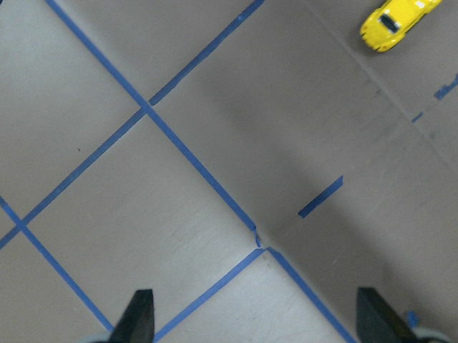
- how far to the glossy yellow beetle car from gripper tips in each direction
Answer in cm. Use a full sentence.
- Expressed in the hand's own frame, the displacement to the glossy yellow beetle car is 17.8 centimetres right, 21.2 centimetres up and 25.5 centimetres forward.
